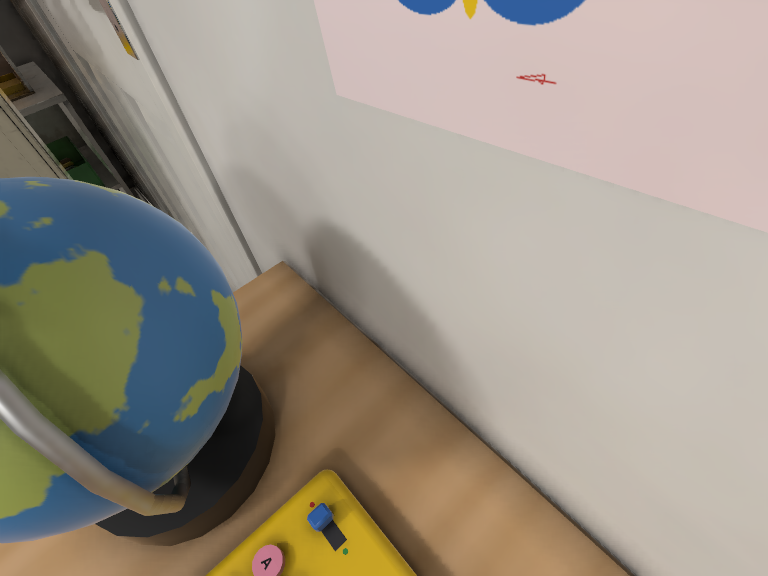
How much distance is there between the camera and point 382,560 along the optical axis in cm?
29.4

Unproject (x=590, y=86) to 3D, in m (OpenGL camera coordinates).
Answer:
(0.062, 0.061, -0.126)

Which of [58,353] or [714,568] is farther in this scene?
[714,568]

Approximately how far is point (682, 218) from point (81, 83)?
1427mm

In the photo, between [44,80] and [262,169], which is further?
[44,80]

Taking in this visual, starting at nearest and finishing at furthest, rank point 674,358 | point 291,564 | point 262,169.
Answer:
point 674,358 → point 291,564 → point 262,169

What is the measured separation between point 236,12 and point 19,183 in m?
0.163

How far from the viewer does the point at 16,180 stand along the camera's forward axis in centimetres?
22.0

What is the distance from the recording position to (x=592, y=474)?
262 millimetres

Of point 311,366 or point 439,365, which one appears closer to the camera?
point 439,365

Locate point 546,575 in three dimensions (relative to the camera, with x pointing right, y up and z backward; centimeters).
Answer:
(11.5, -20.4, -29.8)

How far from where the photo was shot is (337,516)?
31.6 centimetres

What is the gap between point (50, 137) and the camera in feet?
5.318

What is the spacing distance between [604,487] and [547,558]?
8.8 cm

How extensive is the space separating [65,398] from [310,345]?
10.91 inches

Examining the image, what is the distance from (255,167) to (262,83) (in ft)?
0.434

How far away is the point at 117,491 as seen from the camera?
189 mm

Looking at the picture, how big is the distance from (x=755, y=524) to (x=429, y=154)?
0.217 metres

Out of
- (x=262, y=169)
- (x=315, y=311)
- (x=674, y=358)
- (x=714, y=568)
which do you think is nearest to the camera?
(x=674, y=358)

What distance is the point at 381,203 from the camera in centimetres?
26.8

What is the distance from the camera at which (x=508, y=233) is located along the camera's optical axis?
0.193 m

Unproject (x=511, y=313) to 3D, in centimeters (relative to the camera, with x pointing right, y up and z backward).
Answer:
(6.9, -1.4, -22.8)

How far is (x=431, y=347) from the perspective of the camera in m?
0.342
